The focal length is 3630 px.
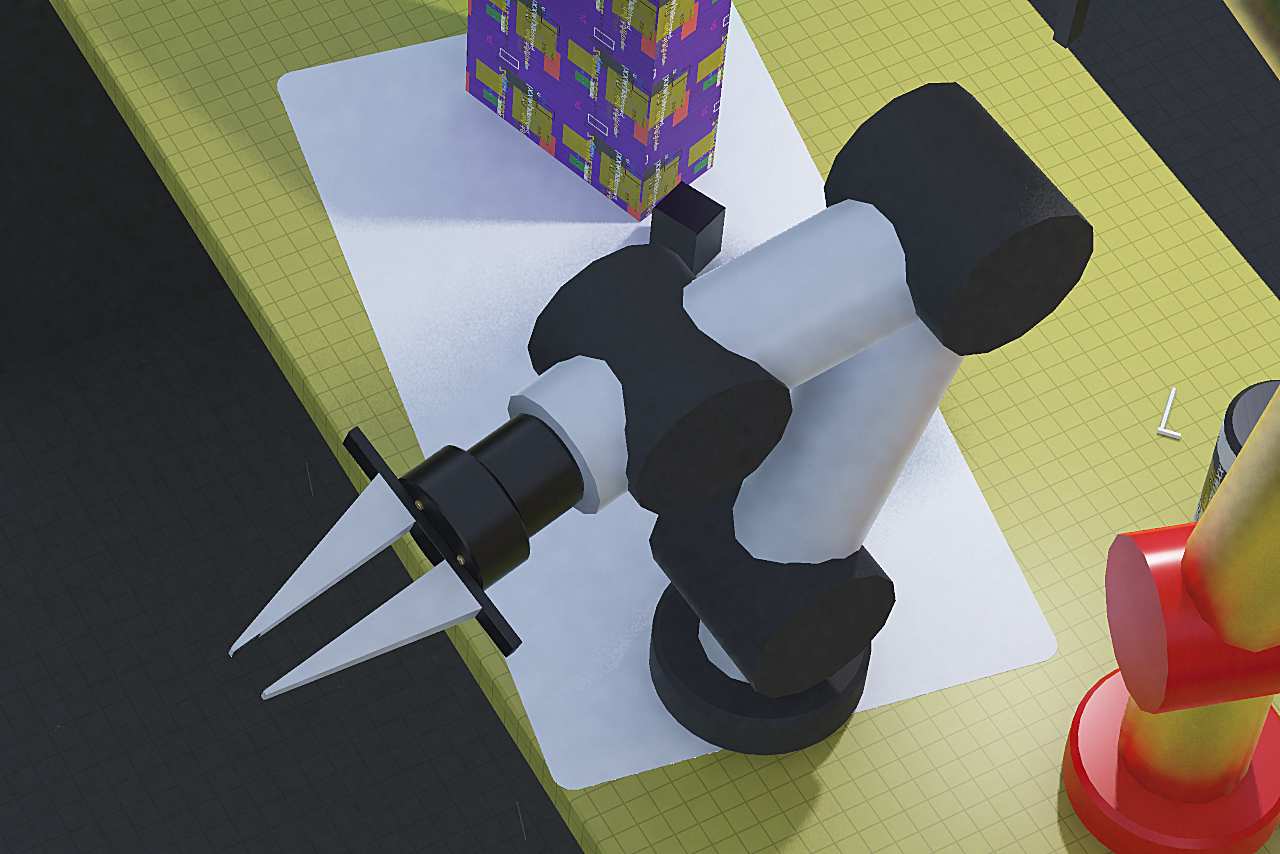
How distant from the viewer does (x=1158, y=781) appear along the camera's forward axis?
1.974 meters

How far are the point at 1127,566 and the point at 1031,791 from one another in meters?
0.191

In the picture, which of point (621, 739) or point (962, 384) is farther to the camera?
point (962, 384)

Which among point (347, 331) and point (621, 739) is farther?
point (347, 331)

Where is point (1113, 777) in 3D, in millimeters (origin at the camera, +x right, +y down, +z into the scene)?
(260, 192, 1990)

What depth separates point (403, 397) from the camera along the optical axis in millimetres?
2165

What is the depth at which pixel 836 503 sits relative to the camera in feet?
6.255

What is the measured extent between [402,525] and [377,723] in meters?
1.206

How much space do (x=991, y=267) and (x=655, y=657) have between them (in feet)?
1.202

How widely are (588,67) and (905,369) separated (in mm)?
433

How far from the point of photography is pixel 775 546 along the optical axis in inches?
76.07

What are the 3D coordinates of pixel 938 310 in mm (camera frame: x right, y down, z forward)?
(147, -57, 1783)

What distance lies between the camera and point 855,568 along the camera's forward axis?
194.0 centimetres

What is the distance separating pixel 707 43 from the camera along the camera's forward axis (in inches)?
85.92

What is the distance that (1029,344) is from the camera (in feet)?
7.279

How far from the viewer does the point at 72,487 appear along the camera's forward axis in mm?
3094

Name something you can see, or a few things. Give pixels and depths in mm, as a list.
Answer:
- block (689,226): 2202 mm

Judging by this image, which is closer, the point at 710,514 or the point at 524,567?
the point at 710,514
